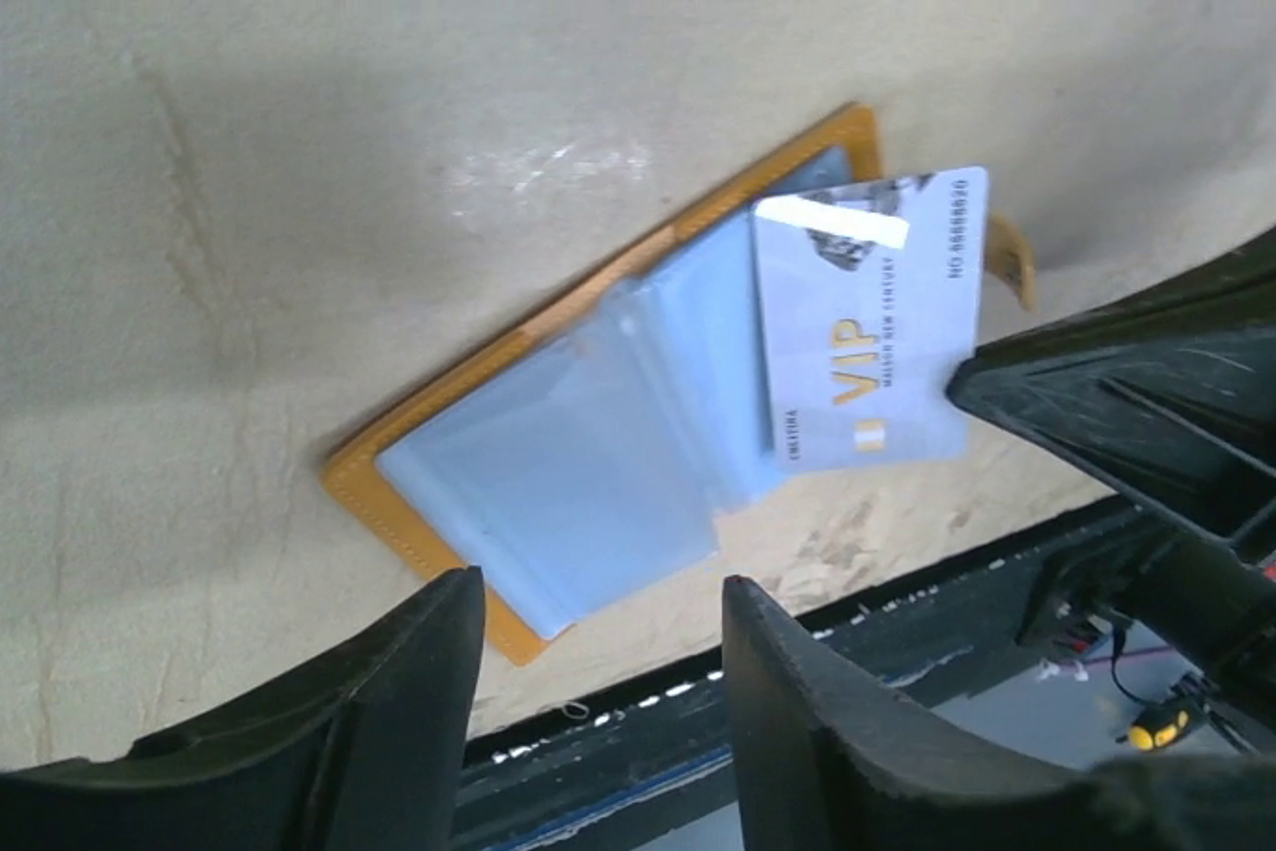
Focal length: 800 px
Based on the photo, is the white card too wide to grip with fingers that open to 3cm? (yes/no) yes
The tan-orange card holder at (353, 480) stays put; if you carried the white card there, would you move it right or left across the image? left
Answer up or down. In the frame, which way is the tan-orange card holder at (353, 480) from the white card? down
